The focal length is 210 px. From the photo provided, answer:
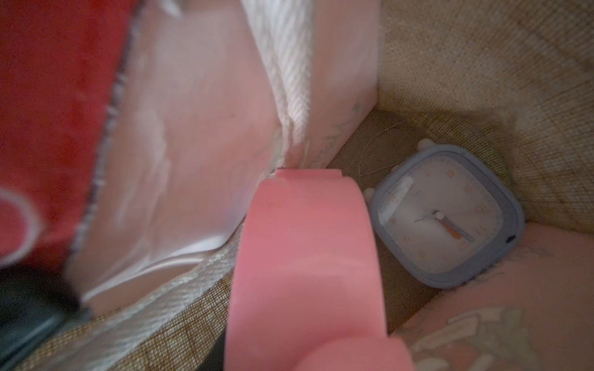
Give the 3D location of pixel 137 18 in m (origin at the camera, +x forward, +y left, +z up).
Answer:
(0.041, 0.032, 0.031)

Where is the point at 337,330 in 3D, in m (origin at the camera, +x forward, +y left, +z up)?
(0.052, -0.011, -0.034)

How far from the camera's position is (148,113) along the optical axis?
47 mm

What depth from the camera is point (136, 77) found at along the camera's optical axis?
44 millimetres

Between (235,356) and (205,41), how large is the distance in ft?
0.23

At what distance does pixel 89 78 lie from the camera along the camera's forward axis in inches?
1.58

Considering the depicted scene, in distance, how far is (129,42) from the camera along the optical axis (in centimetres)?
4.1

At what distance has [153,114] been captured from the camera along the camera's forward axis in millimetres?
48

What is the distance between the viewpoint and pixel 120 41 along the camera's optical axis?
0.04 metres

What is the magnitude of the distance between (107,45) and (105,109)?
1.1cm

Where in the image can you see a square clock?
[446,215]

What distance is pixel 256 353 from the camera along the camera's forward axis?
0.05m

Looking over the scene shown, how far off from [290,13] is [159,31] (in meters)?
0.03

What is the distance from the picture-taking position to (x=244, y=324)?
54mm

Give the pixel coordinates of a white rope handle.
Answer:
[282,80]
